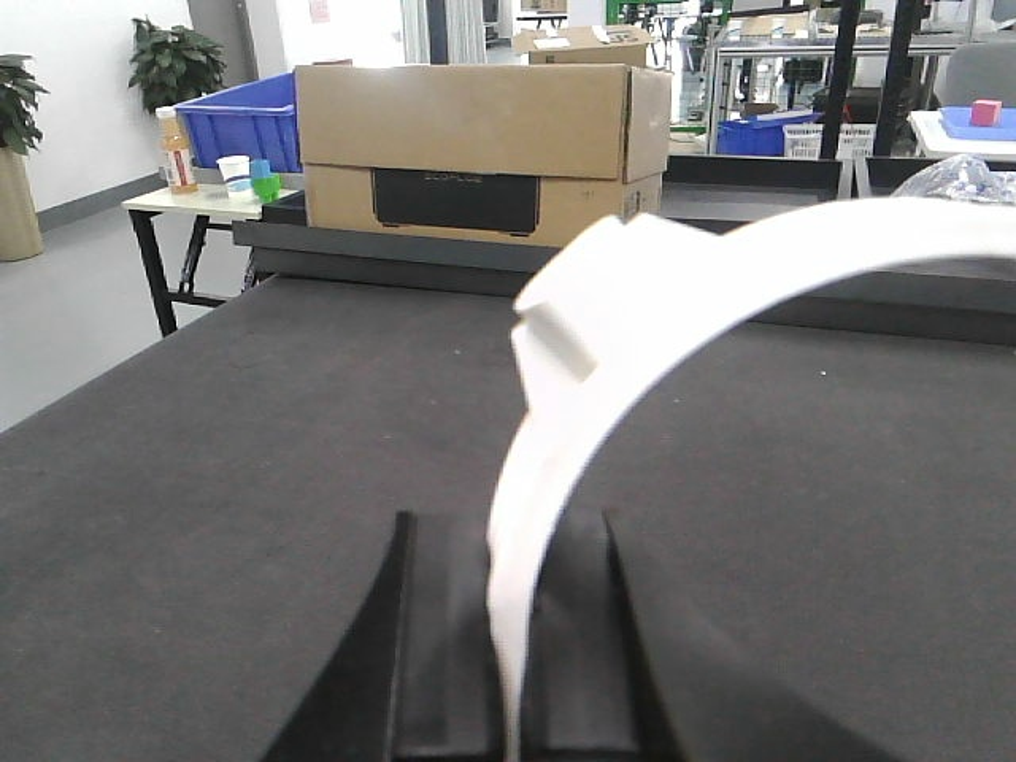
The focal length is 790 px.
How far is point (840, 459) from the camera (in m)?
0.704
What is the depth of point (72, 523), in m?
0.675
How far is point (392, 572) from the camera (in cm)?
9.6
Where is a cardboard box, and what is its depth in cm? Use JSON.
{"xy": [519, 154], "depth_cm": 101.7}
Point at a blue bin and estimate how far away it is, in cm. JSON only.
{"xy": [248, 119], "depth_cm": 180.3}
